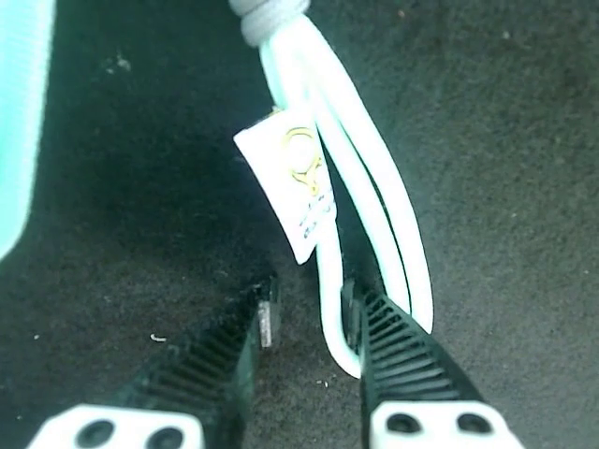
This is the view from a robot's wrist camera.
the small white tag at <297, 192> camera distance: 97 millimeters.
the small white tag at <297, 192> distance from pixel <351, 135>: 21 millimeters.
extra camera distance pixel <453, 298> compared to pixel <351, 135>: 26 millimeters.
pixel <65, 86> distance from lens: 101 millimeters.
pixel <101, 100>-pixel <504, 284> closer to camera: Pixel <101, 100>.
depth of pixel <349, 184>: 110 millimeters.
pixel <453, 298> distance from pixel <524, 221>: 31 millimeters.
